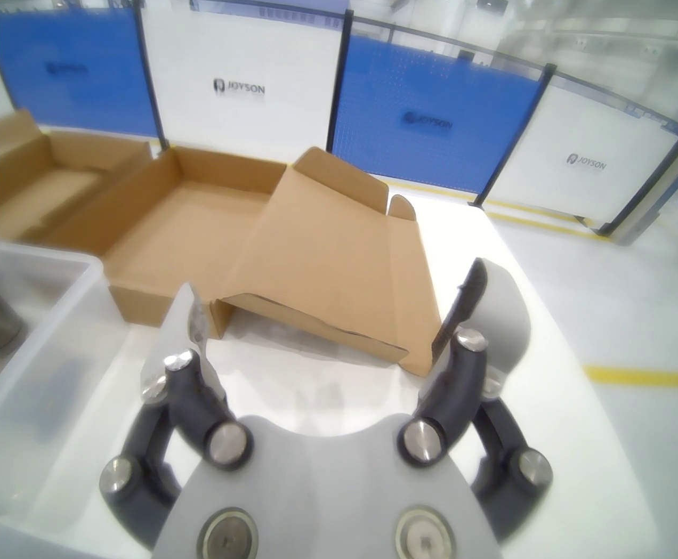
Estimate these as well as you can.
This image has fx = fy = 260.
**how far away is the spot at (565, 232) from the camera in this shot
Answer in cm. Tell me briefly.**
The distance from the camera to the spot at (565, 232) is 256.3 cm.

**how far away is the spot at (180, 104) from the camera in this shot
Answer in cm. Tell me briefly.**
The distance from the camera to the spot at (180, 104) is 199.0 cm.

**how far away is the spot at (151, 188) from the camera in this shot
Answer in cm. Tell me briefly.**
The distance from the camera to the spot at (151, 188) is 39.9 cm.

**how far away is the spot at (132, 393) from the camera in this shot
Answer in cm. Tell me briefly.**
The distance from the camera to the spot at (132, 393) is 23.2 cm.

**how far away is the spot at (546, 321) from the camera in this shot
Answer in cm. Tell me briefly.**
The distance from the camera to the spot at (546, 321) is 39.5 cm.

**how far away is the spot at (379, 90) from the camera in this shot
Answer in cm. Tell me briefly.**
The distance from the camera to the spot at (379, 90) is 188.6 cm.

